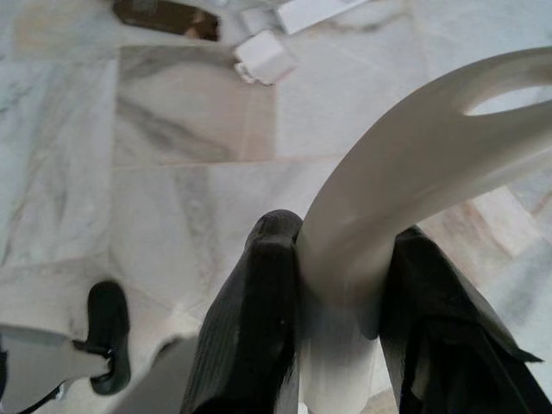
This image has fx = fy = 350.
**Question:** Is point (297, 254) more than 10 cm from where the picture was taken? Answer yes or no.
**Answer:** no

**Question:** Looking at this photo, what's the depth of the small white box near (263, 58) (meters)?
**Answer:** 0.698 m

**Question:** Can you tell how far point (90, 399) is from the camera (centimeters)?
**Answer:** 65.4 cm

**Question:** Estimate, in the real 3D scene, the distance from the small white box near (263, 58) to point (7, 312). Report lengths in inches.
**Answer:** 27.4 in

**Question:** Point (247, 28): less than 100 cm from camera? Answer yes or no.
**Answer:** yes

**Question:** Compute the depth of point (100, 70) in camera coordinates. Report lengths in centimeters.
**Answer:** 71.5 cm

